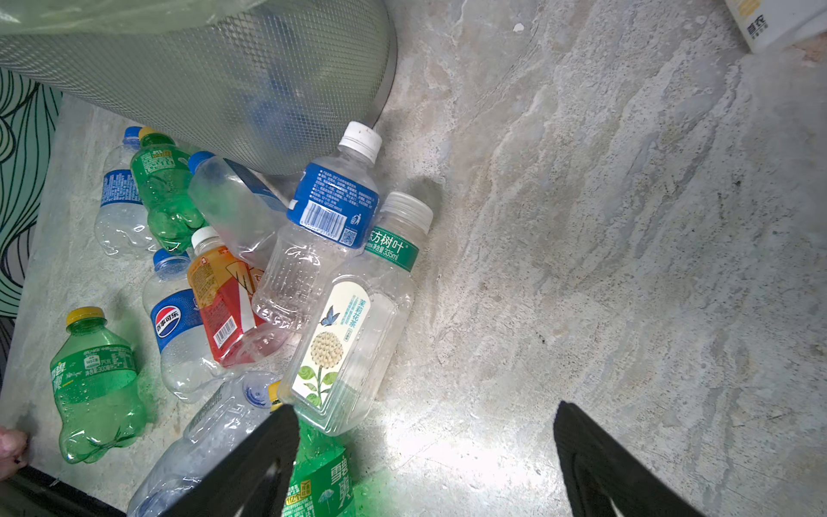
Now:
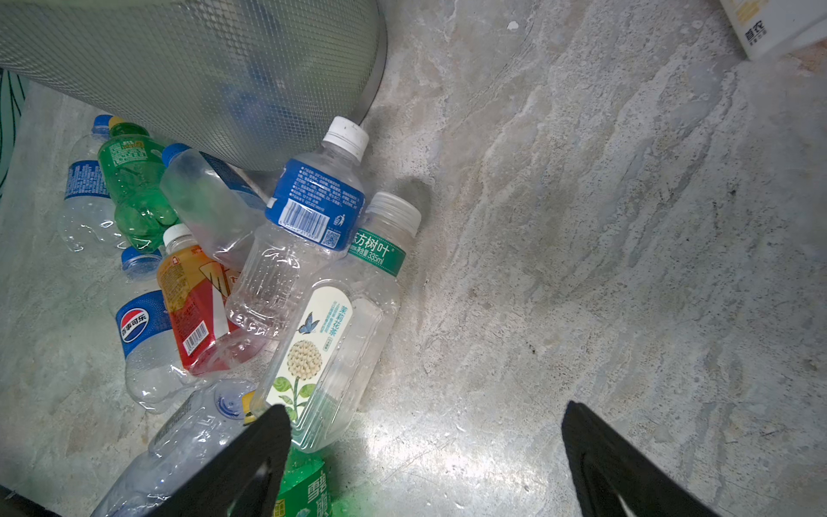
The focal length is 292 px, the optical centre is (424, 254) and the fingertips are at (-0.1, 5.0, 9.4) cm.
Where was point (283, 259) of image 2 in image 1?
[304, 256]
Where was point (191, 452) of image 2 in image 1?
[223, 438]
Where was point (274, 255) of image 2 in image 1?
[296, 253]
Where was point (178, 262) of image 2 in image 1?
[207, 262]
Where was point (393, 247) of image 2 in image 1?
[407, 243]
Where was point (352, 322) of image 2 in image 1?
[370, 315]
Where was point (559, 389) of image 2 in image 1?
[568, 377]
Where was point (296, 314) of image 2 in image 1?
[317, 308]
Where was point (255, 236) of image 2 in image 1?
[277, 236]
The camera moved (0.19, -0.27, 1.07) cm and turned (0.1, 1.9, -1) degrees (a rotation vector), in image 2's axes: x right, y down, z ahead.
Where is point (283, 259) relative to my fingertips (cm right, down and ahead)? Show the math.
Match in image 1: (304, 256)
Lens distortion: small
Without the rotation = (304, 256) rotated by (-0.1, -1.9, 1) degrees = (292, 254)
Parallax in x = 292 - 283 = 9 px, too small to triangulate
Depth ≈ 20.5 cm
Right of the camera = (x - centre x) · depth / focal length = (283 - 424) · 20.5 / 292 = -9.9 cm
Down from the camera = (y - centre y) · depth / focal length = (259 - 254) · 20.5 / 292 = 0.4 cm
From the fingertips = (right, down, depth) - fingertips = (-9.9, 0.4, 20.5) - (-0.1, 5.0, 9.4) = (-9.8, -4.6, 11.1) cm
Between the fingers? no
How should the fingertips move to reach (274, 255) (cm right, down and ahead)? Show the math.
Match in image 1: (296, 253)
Lens distortion: small
Without the rotation = (296, 253) rotated by (-0.1, -1.9, 1) degrees = (284, 251)
Parallax in x = 284 - 274 = 10 px
Pixels from centre = 284 - 424 = -140 px
Depth = (focal length · move right - pixels from centre · move ahead) / parallax = (292 · 0.19 - (-140) · 1.07) / 10 = (55.48 - (-149.8)) / 10 = 205.28 / 10 = 20.5 cm
Right of the camera = (x - centre x) · depth / focal length = (274 - 424) · 20.5 / 292 = -10.5 cm
Down from the camera = (y - centre y) · depth / focal length = (255 - 254) · 20.5 / 292 = 0.1 cm
From the fingertips = (right, down, depth) - fingertips = (-10.5, 0.1, 20.5) - (-0.1, 5.0, 9.4) = (-10.4, -4.9, 11.1) cm
Between the fingers? no
